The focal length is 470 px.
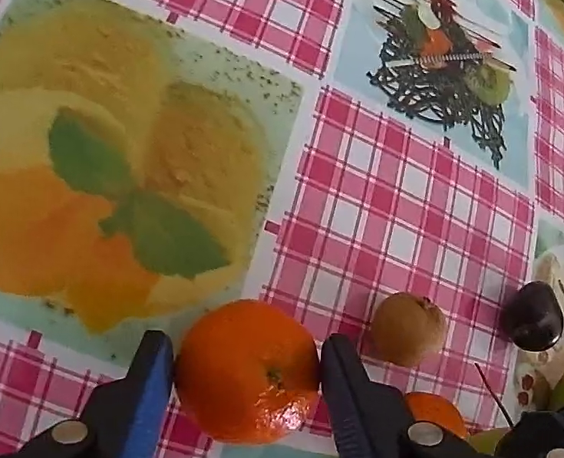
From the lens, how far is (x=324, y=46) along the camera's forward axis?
180 millimetres

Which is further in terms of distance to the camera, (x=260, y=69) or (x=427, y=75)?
(x=427, y=75)

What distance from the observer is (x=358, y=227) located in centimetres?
17.1

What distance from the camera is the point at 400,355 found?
0.494ft

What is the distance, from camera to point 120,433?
7.8 centimetres

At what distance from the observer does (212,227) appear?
0.492 feet

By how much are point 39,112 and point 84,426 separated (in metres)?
0.103

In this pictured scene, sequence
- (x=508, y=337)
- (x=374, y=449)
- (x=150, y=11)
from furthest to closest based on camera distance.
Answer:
(x=508, y=337) → (x=150, y=11) → (x=374, y=449)

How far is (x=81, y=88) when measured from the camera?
0.141m

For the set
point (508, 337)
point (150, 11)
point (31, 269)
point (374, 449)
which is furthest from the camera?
point (508, 337)

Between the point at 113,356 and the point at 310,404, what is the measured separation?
59 millimetres

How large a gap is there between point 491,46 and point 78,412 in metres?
0.253

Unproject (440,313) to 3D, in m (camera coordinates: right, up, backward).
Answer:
(0.054, -0.029, -0.153)

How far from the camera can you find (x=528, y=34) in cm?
24.3

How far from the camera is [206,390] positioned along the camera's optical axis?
0.112 meters

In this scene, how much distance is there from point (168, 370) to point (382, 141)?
4.73 inches

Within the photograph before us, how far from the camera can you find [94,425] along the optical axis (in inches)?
3.11

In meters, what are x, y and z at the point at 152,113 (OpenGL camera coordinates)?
(-0.043, 0.038, -0.149)

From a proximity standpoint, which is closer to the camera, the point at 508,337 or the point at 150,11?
the point at 150,11

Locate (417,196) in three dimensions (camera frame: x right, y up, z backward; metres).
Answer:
(0.054, 0.013, -0.183)

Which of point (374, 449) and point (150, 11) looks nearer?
point (374, 449)

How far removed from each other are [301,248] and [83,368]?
0.081 m

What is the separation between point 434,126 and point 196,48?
0.345 feet
